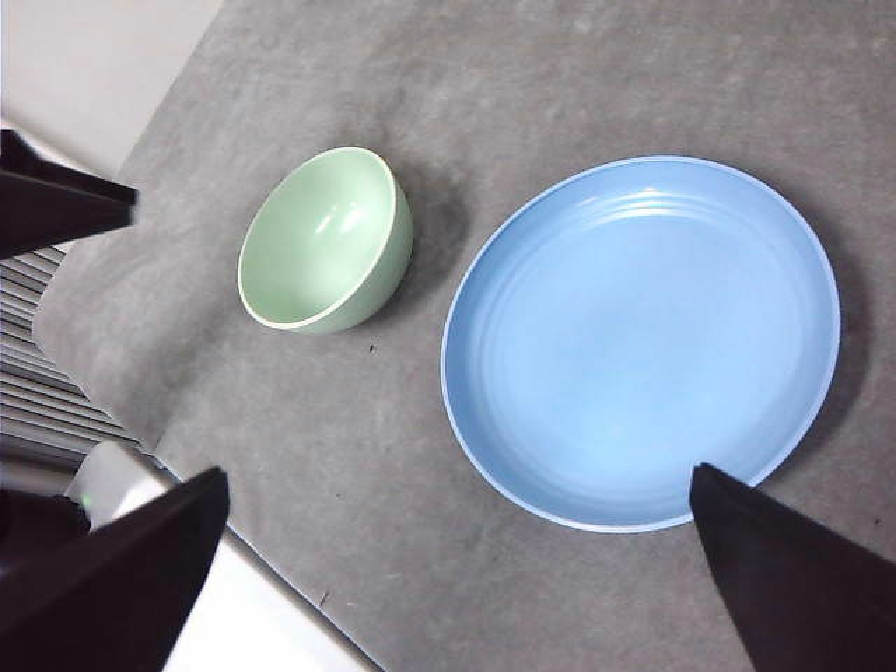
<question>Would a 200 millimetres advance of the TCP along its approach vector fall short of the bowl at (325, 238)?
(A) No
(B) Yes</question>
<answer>B</answer>
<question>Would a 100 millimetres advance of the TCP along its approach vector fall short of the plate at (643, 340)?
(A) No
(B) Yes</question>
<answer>B</answer>
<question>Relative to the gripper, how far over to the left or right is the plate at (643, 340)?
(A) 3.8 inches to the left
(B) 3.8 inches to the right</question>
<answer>B</answer>
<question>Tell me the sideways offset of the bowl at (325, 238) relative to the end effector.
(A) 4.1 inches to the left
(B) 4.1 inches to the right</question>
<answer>A</answer>
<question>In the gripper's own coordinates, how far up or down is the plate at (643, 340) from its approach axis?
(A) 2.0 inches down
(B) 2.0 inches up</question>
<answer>A</answer>
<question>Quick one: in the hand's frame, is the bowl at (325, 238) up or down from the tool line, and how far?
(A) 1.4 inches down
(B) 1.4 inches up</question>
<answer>A</answer>
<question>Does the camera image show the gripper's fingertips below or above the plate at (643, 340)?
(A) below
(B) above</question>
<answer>A</answer>
